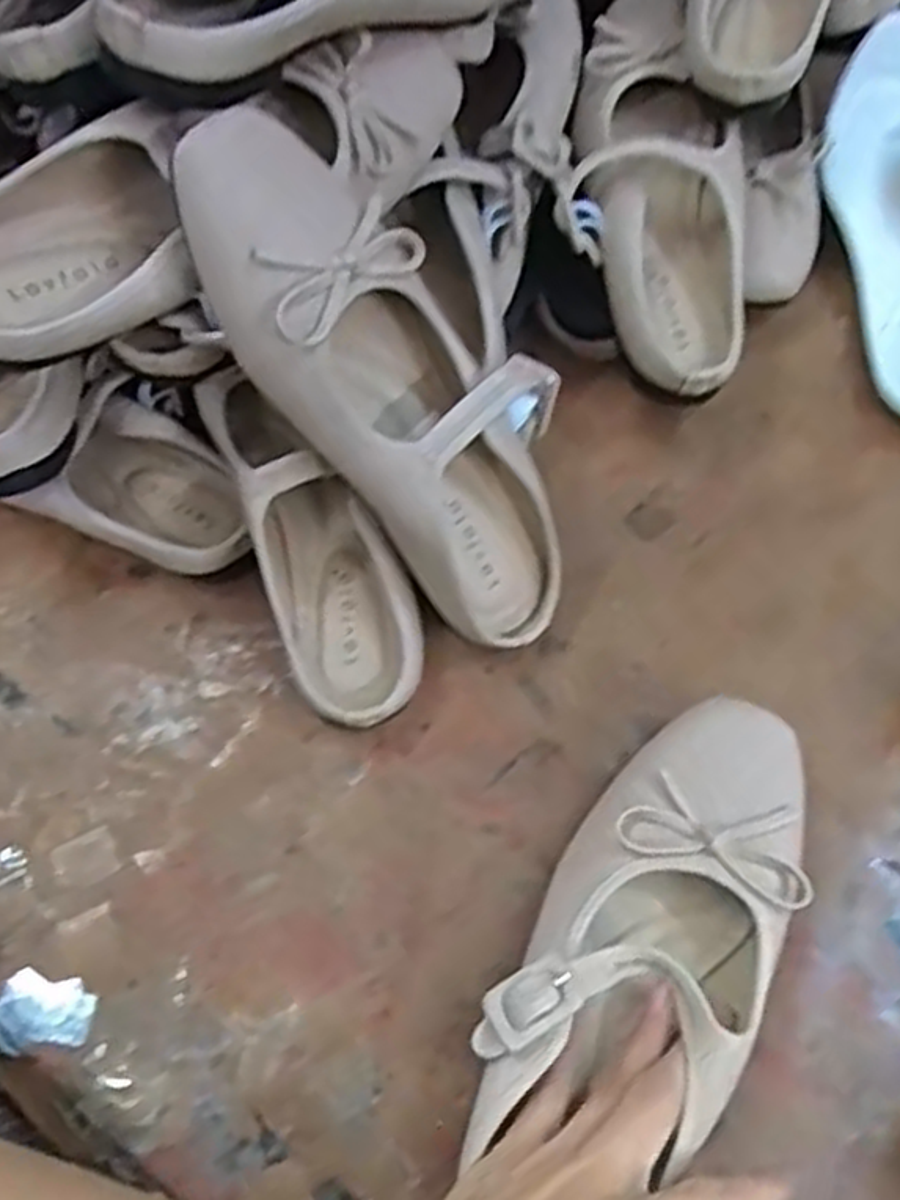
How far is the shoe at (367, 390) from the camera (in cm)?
43.5
